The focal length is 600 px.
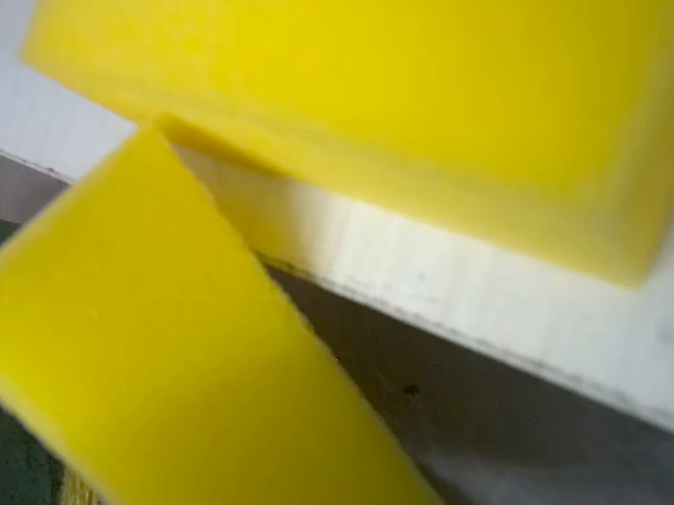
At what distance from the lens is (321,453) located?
0.244 ft

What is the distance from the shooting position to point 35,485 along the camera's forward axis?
160 mm

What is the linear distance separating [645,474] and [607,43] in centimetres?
9.6

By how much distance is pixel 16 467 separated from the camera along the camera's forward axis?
0.536 ft

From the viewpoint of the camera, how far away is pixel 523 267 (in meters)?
0.065

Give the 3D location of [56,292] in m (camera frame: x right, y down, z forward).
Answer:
(-0.030, 0.004, 0.060)

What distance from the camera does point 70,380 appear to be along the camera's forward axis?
60mm

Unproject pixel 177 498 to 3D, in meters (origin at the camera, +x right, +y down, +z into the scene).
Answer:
(-0.019, 0.027, 0.065)

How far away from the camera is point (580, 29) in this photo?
0.135 ft

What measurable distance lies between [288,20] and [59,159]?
7.6 cm

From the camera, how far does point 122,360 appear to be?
6.2 centimetres

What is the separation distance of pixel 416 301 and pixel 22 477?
0.485ft

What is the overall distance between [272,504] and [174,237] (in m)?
0.033

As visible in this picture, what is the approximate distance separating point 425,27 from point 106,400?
0.046 m

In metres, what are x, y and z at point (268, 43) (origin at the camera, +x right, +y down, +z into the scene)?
(-0.006, -0.017, 0.054)

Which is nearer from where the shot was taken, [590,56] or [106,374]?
[590,56]

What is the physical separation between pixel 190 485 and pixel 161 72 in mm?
43

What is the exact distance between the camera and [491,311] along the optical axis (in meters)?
0.066

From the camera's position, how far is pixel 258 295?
0.231ft

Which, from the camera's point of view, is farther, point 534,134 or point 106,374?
point 106,374
